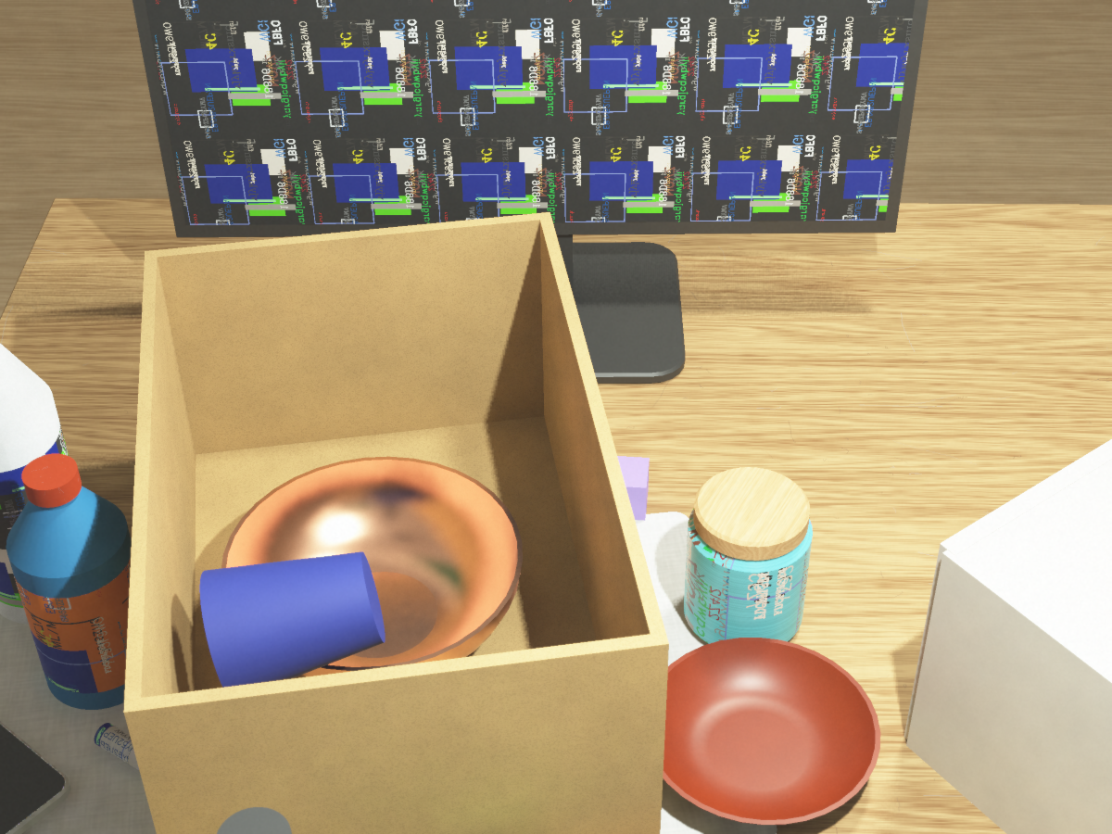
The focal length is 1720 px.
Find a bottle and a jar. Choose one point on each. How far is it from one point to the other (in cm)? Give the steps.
Bottle: at (73, 583), depth ≈ 95.6 cm
Jar: at (747, 556), depth ≈ 99.5 cm
Difference in the image plane ≈ 37.9 cm
Depth difference = 99.5 - 95.6 = 3.9 cm
Distance = √(difference in the image plane² + depth difference²) = √(37.9² + 3.9²) = 38.1 cm
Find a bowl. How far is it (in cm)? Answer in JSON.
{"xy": [766, 731], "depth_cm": 100.1}
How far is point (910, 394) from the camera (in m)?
1.241
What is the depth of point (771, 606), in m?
1.020
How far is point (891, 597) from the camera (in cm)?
108.9
